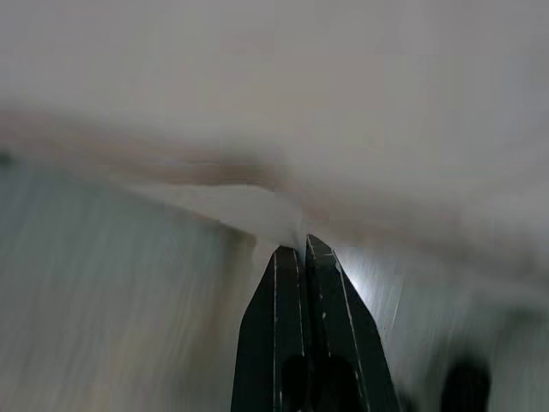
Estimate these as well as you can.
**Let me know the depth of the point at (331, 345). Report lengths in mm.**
That's 65 millimetres.

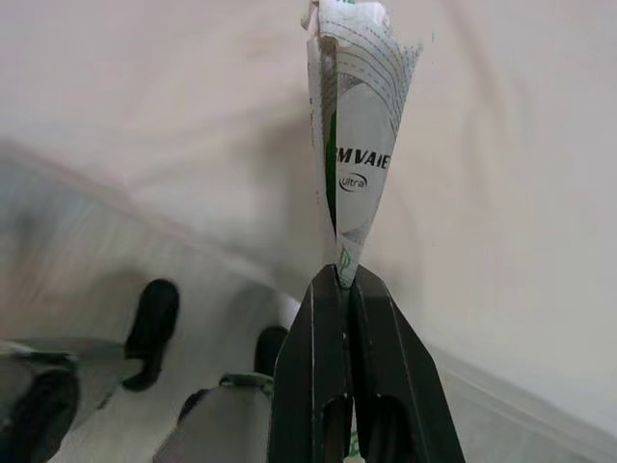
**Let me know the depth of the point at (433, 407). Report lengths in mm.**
That's 64 millimetres.

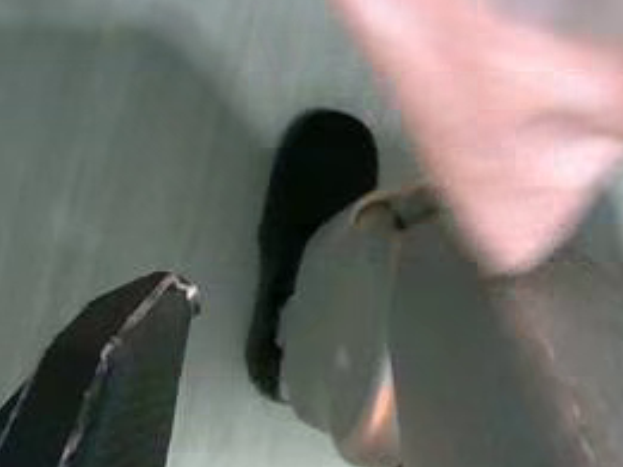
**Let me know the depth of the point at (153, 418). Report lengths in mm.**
That's 101 millimetres.

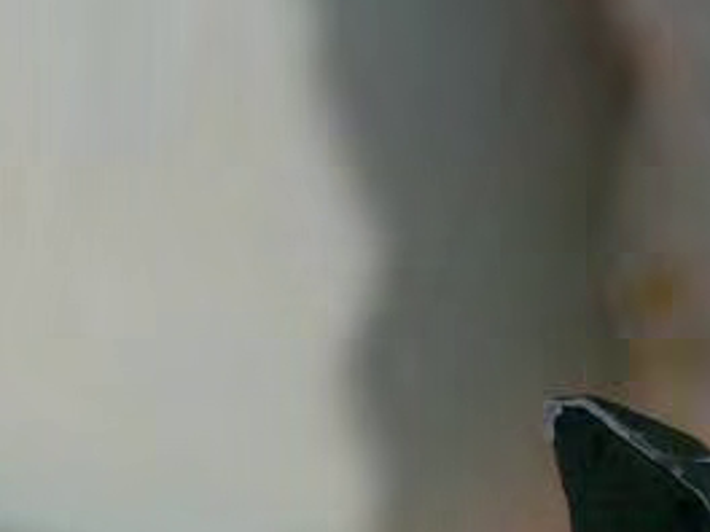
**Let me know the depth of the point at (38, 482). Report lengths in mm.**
That's 238 millimetres.

